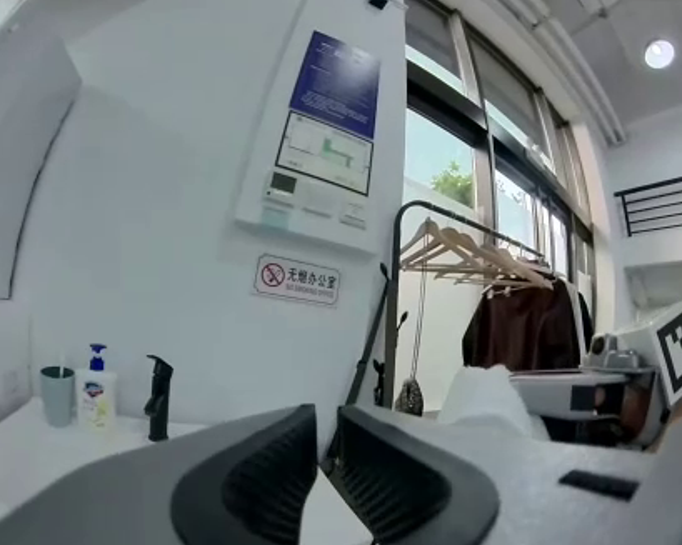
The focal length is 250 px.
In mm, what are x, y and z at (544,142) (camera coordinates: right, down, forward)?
(2712, -1753, 2661)

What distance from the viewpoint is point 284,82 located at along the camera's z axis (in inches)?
28.28

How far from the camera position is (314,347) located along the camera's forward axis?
714 mm

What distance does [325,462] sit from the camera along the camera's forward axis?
63.7 cm

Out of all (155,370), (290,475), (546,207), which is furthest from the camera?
(546,207)

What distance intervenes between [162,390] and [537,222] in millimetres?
2767

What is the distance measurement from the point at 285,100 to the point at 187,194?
1.412 ft

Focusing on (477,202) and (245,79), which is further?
(477,202)

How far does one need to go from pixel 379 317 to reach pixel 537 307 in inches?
28.27

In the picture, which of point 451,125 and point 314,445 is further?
point 451,125

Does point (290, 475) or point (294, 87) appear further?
point (294, 87)

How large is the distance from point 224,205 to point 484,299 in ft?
4.09

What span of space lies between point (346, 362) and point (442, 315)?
73.3 cm

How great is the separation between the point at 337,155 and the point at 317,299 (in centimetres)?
45.6

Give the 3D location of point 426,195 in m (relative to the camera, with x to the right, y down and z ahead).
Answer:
(0.506, -0.459, 1.436)

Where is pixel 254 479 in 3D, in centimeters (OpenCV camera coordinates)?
(-2.6, 6.3, 6.0)

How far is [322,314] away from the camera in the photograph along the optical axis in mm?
736

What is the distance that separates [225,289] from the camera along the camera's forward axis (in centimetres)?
62.7

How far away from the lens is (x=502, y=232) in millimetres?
1733

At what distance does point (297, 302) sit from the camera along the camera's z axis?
70.7 centimetres

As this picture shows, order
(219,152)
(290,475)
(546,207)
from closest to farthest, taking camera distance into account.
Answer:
(290,475)
(219,152)
(546,207)

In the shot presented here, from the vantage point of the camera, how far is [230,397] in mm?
597

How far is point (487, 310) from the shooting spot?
1169mm
